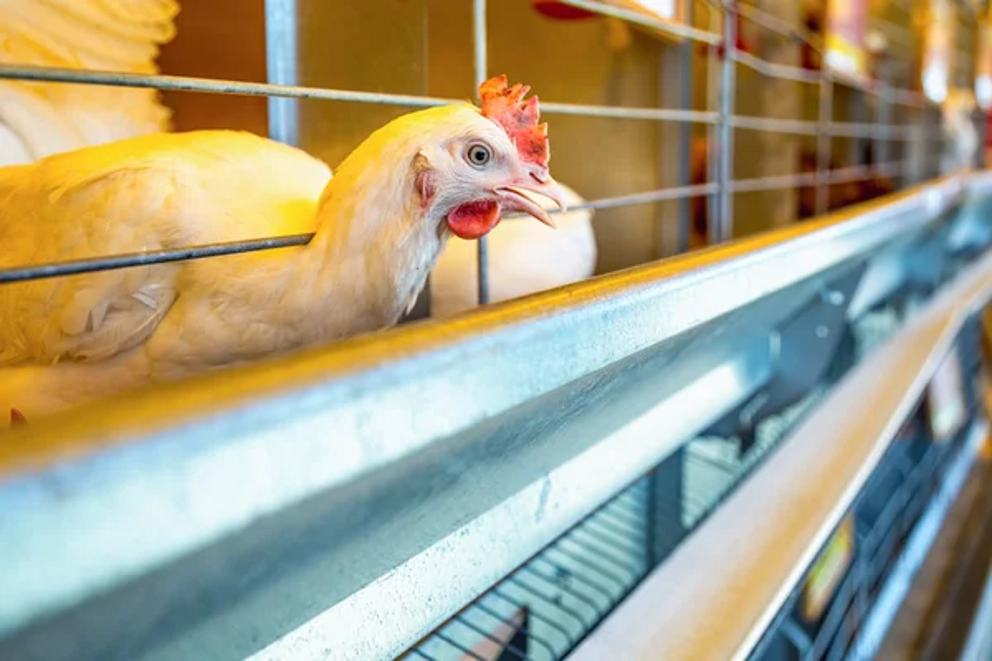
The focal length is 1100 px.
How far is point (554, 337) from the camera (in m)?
0.402
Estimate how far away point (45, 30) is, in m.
0.583
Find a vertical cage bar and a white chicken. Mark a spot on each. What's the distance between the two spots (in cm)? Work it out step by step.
Vertical cage bar: at (824, 139), depth ~ 116.4 cm
White chicken: at (516, 260), depth ~ 73.8 cm
Offset in the image plane ~ 36.6 cm
Depth offset = 116.4 - 73.8 = 42.6 cm
Straight-line distance = sqrt(offset in the image plane**2 + depth offset**2) = sqrt(36.6**2 + 42.6**2) = 56.2 cm
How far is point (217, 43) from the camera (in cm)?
56.5
